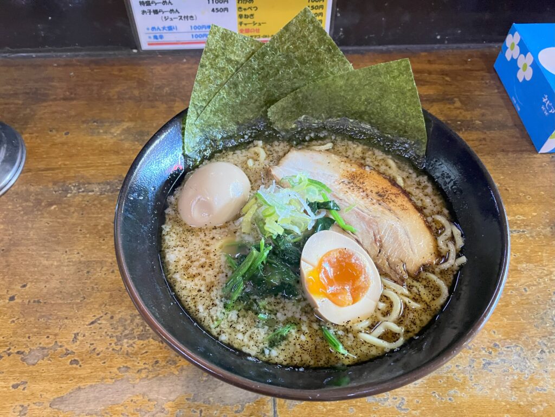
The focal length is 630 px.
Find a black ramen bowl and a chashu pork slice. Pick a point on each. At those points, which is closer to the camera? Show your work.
Black ramen bowl: pixel (317, 383), depth ≈ 31.8 cm
Chashu pork slice: pixel (369, 210), depth ≈ 39.1 cm
Depths: 31.8 < 39.1
Answer: black ramen bowl
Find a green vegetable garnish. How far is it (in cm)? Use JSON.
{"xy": [245, 272], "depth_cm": 35.7}
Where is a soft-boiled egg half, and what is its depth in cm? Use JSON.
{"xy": [339, 278], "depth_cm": 35.3}
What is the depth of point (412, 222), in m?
0.382
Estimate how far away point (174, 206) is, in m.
0.393
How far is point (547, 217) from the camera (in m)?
0.417
